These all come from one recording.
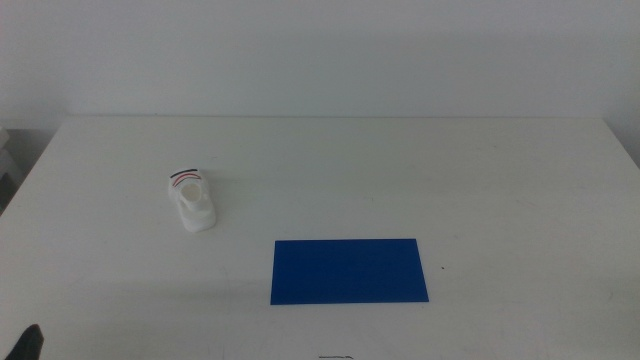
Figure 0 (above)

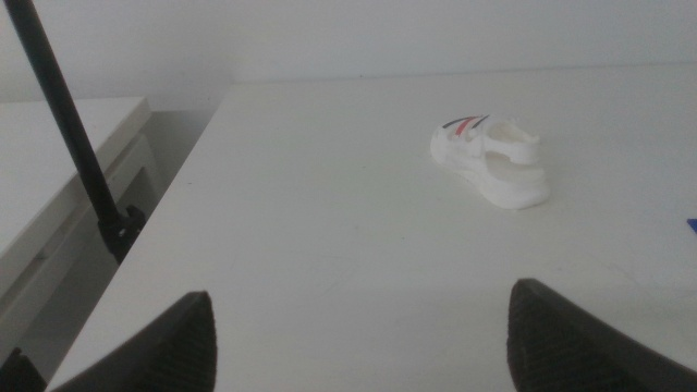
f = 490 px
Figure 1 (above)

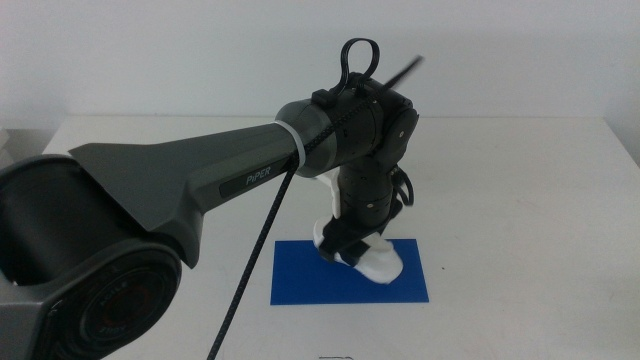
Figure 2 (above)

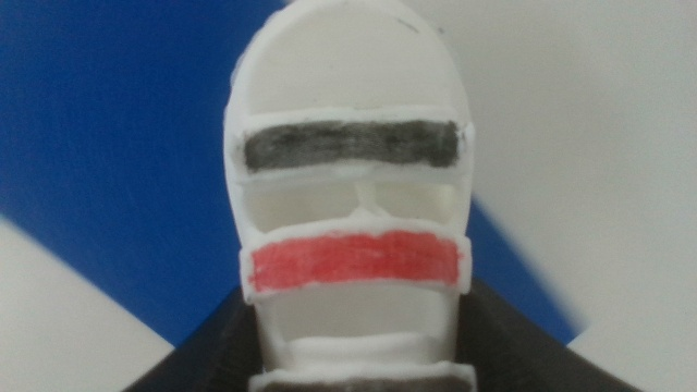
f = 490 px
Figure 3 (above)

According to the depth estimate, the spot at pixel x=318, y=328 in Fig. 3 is 0.10 m from the camera.
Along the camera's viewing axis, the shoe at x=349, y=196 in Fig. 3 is 0.10 m out.
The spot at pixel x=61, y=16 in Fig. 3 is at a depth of 0.13 m.
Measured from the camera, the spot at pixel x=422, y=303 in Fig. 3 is 0.10 m away.
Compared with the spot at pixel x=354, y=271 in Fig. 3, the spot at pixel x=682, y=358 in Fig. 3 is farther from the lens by 0.13 m.
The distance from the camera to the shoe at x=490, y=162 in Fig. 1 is 0.41 m.
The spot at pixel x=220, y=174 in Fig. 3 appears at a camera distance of 0.15 m.
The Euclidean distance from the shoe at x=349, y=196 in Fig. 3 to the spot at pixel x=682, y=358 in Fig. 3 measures 0.21 m.
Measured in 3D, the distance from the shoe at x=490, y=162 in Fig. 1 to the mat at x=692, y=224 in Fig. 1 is 0.15 m.
